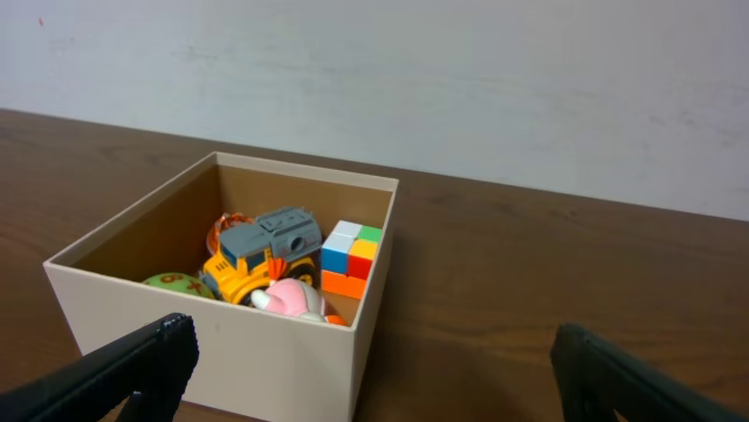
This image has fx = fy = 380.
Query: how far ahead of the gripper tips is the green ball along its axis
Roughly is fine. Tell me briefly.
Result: About 6 inches.
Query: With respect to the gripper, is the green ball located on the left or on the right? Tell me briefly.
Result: left
